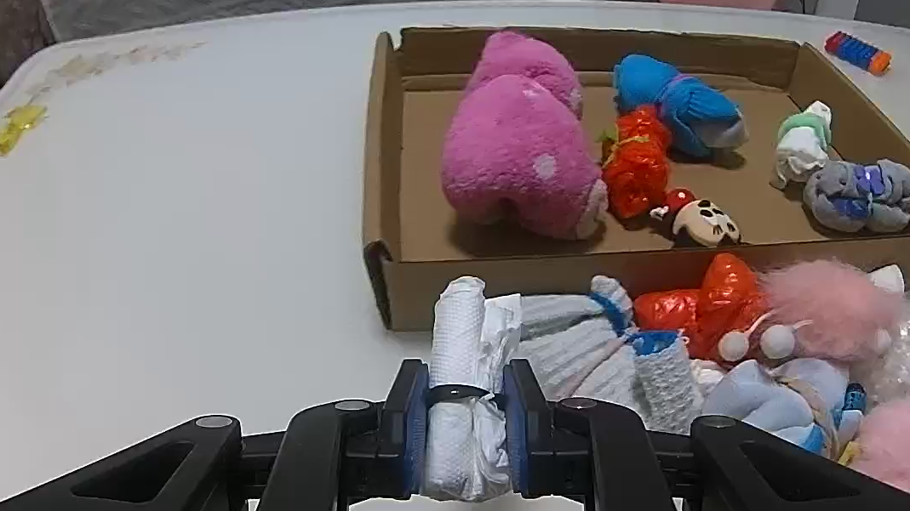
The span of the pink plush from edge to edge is 7.2 cm.
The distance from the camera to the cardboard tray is 26.3 cm.
